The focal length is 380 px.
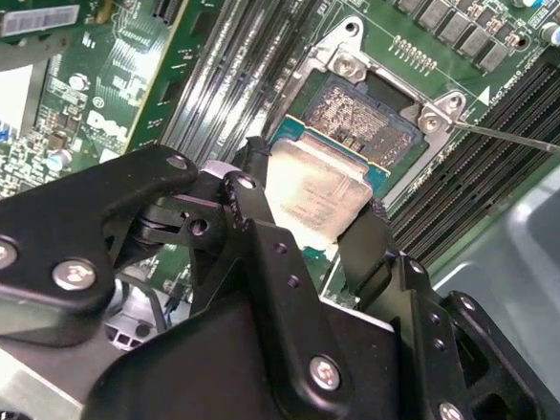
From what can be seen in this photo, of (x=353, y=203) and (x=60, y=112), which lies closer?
(x=353, y=203)

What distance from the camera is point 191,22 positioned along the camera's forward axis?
135mm

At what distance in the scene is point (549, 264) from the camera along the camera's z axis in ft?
0.533

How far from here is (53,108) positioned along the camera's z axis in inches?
7.21

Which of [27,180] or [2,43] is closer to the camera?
[2,43]

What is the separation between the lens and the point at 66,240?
0.212 feet

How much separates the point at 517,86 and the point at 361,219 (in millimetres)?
90

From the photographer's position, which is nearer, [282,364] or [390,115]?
[282,364]

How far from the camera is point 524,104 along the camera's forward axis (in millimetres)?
163

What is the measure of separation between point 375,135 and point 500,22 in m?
0.064

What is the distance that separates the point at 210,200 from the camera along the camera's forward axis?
0.108 m

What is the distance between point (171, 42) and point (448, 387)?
130 mm

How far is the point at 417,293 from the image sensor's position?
0.101m

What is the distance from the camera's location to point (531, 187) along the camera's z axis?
18.5cm

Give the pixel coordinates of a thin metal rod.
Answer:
(517, 140)

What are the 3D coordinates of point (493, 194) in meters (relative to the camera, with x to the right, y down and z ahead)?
(0.107, -0.008, 0.188)

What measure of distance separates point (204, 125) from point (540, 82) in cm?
14.8

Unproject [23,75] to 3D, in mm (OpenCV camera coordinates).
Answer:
(-112, -59, 166)
